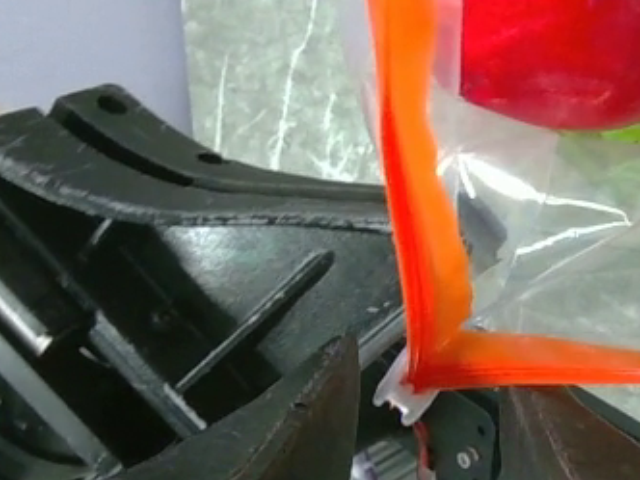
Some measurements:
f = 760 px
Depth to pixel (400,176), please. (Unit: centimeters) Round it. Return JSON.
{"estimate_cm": 12}
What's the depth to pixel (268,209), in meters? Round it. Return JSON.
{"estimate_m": 0.17}
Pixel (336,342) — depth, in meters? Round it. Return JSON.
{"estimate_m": 0.14}
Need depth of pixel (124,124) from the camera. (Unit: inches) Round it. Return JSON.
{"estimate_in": 8}
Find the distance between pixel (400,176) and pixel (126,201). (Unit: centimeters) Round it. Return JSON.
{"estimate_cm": 8}
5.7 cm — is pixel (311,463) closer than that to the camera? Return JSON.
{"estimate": false}
